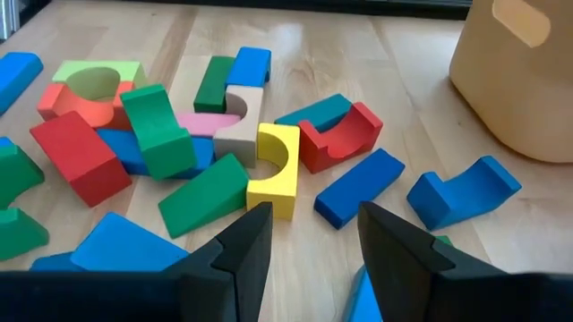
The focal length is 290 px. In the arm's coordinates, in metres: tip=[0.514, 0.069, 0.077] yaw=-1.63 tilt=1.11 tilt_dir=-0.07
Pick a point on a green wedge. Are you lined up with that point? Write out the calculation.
Green wedge: pixel (205, 194)
Going straight down, the gripper lands at: (305, 286)
Offset right in the image ~ -0.063 m
Offset up in the image ~ 0.050 m
Image right, in the arm's axes = (cos(yaw), sin(yaw)) = (cos(-1.63), sin(-1.63)) = (-0.059, -0.998)
Image up, in the arm's axes = (-sin(yaw), cos(yaw)) = (0.998, -0.059)
Move = offset right * image right + offset up * image up = -0.063 * (-0.059, -0.998) + 0.050 * (0.998, -0.059) = (0.054, 0.060) m
Target = tip + move = (0.514, 0.069) + (0.054, 0.060) = (0.568, 0.129) m
Length of the move = sqrt(0.054**2 + 0.060**2) = 0.081 m
Lined up (within 0.02 m)? 0.081 >= 0.02, so no
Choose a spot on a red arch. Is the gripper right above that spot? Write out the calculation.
Red arch: pixel (340, 142)
Going straight down, the gripper lands at: (305, 286)
Offset right in the image ~ 0.031 m
Offset up in the image ~ 0.108 m
Image right, in the arm's axes = (cos(yaw), sin(yaw)) = (cos(-1.63), sin(-1.63)) = (-0.059, -0.998)
Image up, in the arm's axes = (-sin(yaw), cos(yaw)) = (0.998, -0.059)
Move = offset right * image right + offset up * image up = 0.031 * (-0.059, -0.998) + 0.108 * (0.998, -0.059) = (0.106, -0.037) m
Target = tip + move = (0.514, 0.069) + (0.106, -0.037) = (0.620, 0.032) m
Length of the move = sqrt(0.106**2 + (-0.037)**2) = 0.112 m
Lined up (within 0.02 m)? 0.112 >= 0.02, so no
